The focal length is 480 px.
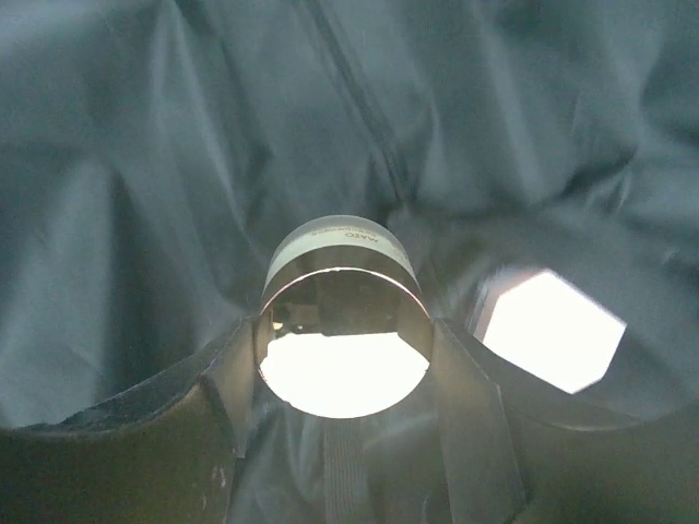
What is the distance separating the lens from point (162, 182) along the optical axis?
0.686ft

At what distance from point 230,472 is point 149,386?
31 millimetres

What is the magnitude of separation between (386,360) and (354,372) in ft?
0.034

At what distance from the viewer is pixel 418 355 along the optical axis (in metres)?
0.142

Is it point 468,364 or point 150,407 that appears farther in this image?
point 468,364

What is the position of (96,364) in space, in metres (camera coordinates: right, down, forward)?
(-0.110, 0.044, 0.204)

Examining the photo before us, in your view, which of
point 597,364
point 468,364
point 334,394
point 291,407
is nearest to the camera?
point 468,364

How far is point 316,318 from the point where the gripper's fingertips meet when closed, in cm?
1.5

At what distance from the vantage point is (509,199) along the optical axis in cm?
23.4

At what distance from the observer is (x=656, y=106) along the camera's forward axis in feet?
0.757

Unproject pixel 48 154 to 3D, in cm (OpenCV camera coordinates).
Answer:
(-11.8, -4.2, 18.5)

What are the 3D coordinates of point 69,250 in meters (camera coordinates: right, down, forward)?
(-0.116, -0.005, 0.196)

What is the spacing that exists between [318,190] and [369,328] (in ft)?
0.367

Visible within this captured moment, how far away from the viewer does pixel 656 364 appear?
0.701 ft

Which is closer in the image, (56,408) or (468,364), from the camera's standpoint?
(468,364)

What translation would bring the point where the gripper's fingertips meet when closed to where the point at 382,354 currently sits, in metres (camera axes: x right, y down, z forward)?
(0.011, 0.007, -0.007)

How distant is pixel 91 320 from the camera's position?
20.3 centimetres

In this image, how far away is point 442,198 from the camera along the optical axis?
23.8 centimetres

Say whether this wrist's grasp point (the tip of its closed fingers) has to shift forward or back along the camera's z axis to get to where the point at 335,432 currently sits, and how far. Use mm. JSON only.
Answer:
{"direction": "forward", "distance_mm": 85}

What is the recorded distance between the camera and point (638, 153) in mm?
242

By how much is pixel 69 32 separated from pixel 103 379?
0.460ft

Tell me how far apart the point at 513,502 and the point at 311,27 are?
0.212 m

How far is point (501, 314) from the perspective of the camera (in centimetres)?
20.9

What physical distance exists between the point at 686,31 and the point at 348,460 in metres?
0.255

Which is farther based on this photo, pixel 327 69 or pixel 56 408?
pixel 327 69

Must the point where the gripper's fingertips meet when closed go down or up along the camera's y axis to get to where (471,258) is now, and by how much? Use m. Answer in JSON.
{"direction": "up", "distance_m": 0.022}

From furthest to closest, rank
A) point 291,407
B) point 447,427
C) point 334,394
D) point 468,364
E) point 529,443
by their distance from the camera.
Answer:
1. point 291,407
2. point 334,394
3. point 447,427
4. point 468,364
5. point 529,443
